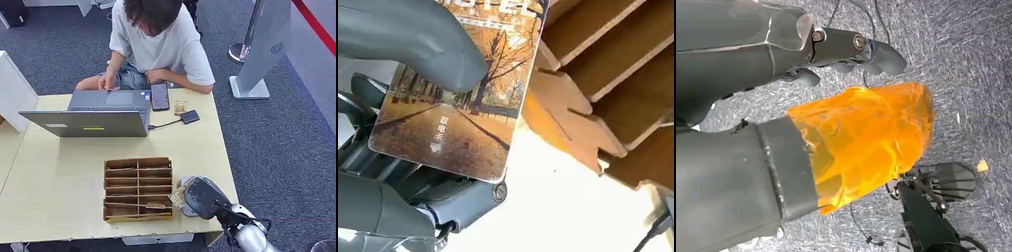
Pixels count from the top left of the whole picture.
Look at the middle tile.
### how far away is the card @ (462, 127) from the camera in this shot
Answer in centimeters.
12.1 cm

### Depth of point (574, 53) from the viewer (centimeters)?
15.3 cm

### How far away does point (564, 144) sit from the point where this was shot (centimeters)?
22.0 cm

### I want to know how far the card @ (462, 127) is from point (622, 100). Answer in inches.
4.2 in

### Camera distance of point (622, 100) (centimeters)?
18.5 cm

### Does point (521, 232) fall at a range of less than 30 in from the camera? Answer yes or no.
Yes

